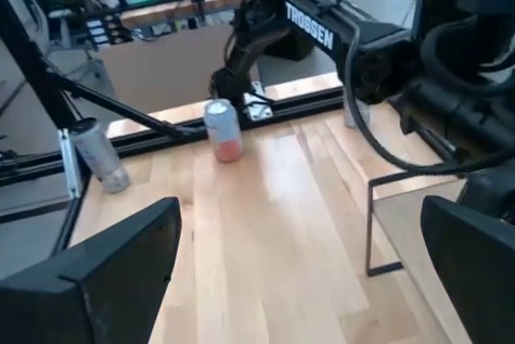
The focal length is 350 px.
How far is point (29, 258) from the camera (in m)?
1.746
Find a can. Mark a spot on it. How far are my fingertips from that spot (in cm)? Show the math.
Where the fingertips would meet: at (303, 219), depth ≈ 10.9 cm
Can: at (89, 139), depth ≈ 64.5 cm
Ahead = object depth − fingertip depth = 64.5 − 10.9 = 53.6 cm
Right of the fingertips ≈ -34.1 cm
Down from the fingertips ≈ -5.6 cm
Distance = √(ahead² + right² + down²) = √(53.6² + (-34.1)² + (-5.6)²) = 63.8 cm
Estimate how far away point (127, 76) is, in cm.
205.2
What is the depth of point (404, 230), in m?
0.378
